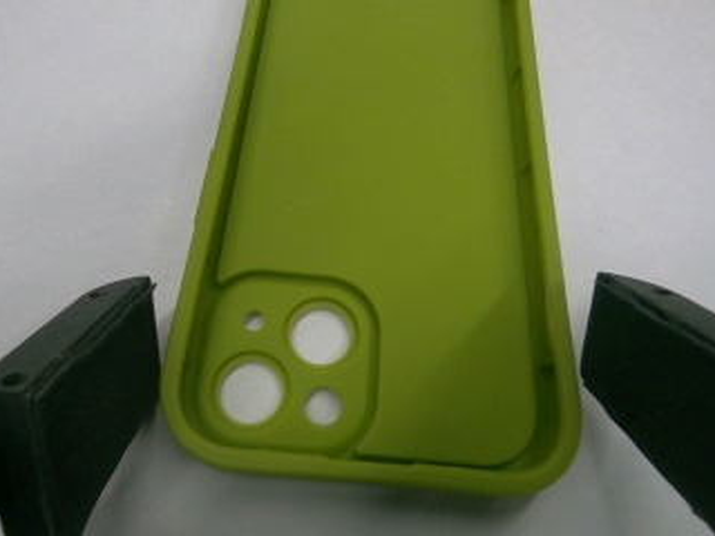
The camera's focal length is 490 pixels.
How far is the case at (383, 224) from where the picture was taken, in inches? around 5 inches
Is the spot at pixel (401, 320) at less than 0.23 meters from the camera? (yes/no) yes
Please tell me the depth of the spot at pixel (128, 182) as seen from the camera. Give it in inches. around 4 inches
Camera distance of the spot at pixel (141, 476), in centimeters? around 9 centimeters
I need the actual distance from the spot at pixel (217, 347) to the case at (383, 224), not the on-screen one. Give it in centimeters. around 5 centimeters
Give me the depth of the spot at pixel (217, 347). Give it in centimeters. around 10 centimeters
